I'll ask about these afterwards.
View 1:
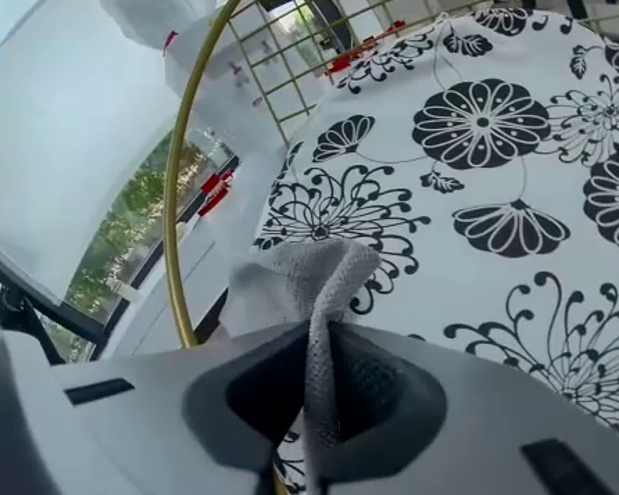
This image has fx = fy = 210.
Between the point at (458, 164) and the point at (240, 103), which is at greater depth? the point at (240, 103)
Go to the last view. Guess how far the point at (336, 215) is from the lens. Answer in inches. 7.0 in
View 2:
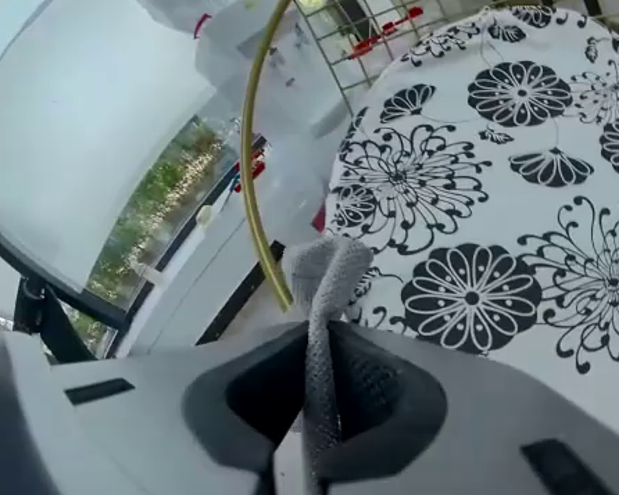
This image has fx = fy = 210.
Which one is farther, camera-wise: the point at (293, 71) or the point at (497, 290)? the point at (293, 71)
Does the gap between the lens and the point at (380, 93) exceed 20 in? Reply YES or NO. NO
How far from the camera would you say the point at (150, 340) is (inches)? 35.6 in
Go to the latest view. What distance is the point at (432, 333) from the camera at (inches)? 4.9 in
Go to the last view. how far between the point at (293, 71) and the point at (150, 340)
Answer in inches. 51.5 in
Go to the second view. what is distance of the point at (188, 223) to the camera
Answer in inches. 44.3 in
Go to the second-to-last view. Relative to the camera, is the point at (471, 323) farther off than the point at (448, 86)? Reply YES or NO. NO
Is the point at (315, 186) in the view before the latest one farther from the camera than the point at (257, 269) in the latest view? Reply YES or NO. NO
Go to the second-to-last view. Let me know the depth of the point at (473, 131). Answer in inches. 4.8 in
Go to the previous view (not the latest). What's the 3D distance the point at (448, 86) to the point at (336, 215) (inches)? 6.0 in
